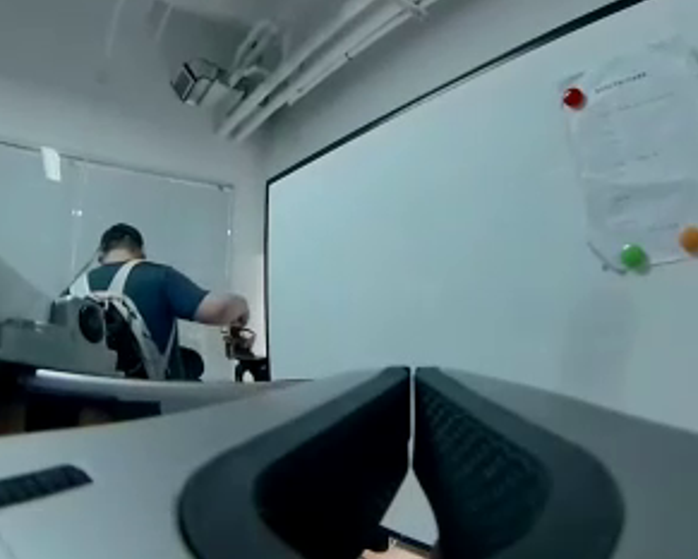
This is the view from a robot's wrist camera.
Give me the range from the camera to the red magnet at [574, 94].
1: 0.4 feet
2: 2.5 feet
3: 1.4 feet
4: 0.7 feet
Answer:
3: 1.4 feet
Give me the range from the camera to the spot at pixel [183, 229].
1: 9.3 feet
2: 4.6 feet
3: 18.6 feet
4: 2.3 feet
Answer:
1: 9.3 feet
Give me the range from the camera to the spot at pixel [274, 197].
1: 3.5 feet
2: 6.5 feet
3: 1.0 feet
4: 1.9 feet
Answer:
1: 3.5 feet
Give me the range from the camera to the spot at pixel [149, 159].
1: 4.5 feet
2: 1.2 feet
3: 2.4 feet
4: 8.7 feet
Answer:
4: 8.7 feet
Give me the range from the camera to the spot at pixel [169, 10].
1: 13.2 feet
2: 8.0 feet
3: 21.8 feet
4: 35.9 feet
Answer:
2: 8.0 feet
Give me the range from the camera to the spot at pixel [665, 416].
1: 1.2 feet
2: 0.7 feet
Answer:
1: 1.2 feet
